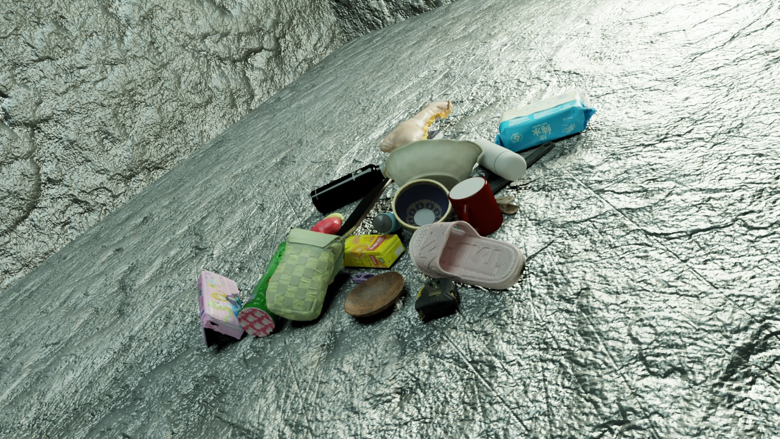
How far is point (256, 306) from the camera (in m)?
1.079
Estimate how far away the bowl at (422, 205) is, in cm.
108.3
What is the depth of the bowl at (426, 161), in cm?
113.7
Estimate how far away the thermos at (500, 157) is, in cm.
111.8
